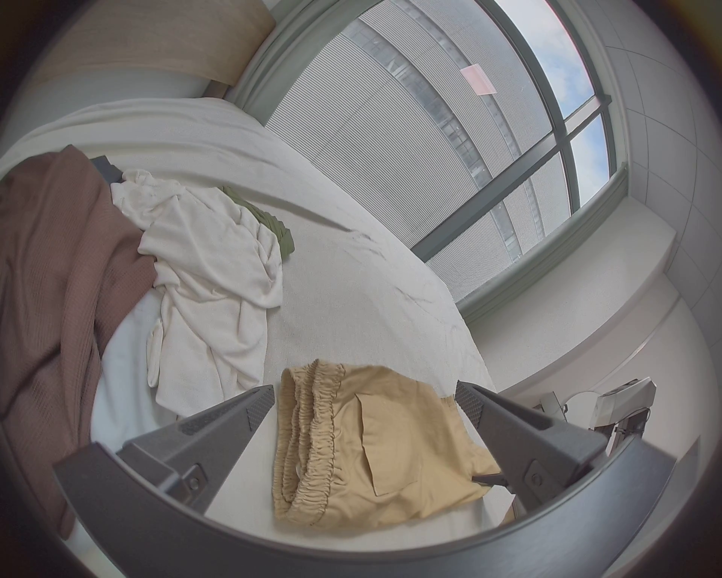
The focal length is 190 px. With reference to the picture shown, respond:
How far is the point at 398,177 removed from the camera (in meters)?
1.117

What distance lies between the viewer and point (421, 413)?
0.304 metres

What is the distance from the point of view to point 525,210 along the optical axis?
120.9 cm

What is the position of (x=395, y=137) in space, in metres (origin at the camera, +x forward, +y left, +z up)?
(0.953, -0.202, 0.884)

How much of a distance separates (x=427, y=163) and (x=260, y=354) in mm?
1347

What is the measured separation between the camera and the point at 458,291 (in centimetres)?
170.6

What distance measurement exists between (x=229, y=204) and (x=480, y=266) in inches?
70.69

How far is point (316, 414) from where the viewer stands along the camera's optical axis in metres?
0.150

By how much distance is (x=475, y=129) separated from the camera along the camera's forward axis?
915mm

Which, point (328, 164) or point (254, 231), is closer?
point (254, 231)

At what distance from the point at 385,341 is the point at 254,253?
294mm

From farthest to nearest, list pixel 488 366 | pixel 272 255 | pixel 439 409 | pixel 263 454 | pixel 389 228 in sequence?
1. pixel 488 366
2. pixel 389 228
3. pixel 439 409
4. pixel 272 255
5. pixel 263 454

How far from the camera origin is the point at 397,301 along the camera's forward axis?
56.5 cm

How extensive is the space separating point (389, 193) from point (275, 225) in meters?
1.085

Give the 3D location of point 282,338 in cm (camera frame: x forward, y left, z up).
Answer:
(23.1, 9.8, -6.2)

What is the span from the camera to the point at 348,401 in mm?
204

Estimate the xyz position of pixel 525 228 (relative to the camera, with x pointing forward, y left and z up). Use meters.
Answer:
(1.314, -1.414, 0.518)

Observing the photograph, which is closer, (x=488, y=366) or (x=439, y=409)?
(x=439, y=409)

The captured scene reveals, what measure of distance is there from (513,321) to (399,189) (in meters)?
1.646

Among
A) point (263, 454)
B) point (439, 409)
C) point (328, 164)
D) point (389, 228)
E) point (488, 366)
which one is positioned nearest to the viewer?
point (263, 454)

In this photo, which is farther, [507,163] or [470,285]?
[470,285]

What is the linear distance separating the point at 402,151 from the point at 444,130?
1.018 ft

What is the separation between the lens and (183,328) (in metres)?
0.120
